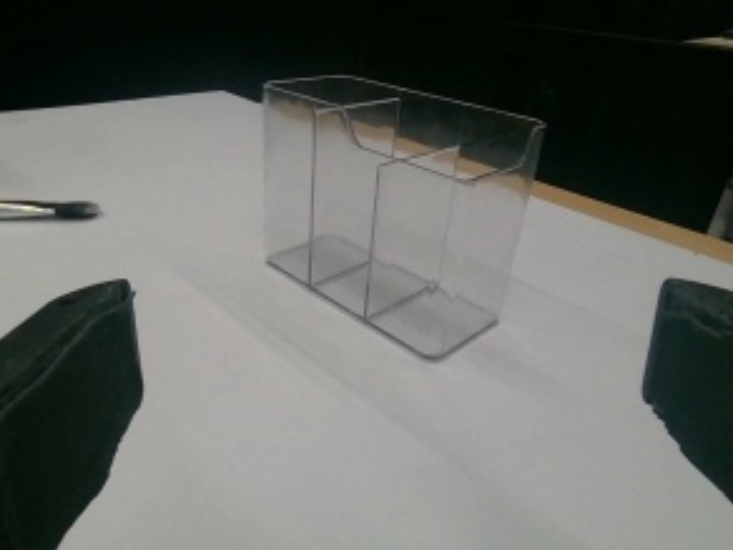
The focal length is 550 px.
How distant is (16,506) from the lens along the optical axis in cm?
6.1

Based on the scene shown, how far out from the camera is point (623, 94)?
1.816 m

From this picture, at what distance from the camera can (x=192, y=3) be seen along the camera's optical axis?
4.039 ft

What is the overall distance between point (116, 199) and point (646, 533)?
366mm

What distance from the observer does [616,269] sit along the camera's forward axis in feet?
1.142

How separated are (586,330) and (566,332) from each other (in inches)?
0.46

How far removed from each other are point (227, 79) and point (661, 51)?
98.2 centimetres

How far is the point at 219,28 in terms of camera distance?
131.7 cm

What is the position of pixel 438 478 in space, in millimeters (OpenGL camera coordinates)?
(25, -71, -193)

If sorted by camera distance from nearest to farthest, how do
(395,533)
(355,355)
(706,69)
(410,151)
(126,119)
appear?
1. (395,533)
2. (355,355)
3. (410,151)
4. (126,119)
5. (706,69)

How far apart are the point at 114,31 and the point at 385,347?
114.4 cm

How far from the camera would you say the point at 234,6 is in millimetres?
1332

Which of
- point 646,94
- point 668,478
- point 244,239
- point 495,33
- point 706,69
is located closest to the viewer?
point 668,478

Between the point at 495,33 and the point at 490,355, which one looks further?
the point at 495,33

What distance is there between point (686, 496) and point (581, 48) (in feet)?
3.648

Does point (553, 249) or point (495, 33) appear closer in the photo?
point (553, 249)

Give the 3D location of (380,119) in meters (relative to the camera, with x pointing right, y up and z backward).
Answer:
(0.007, 0.081, -0.284)

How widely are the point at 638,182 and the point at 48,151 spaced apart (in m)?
1.899

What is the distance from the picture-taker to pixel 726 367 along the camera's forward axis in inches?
2.77

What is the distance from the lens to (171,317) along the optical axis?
0.863 feet

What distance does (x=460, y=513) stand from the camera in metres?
0.180

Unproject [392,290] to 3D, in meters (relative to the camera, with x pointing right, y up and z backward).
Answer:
(0.012, -0.007, -0.249)

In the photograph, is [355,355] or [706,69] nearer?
[355,355]
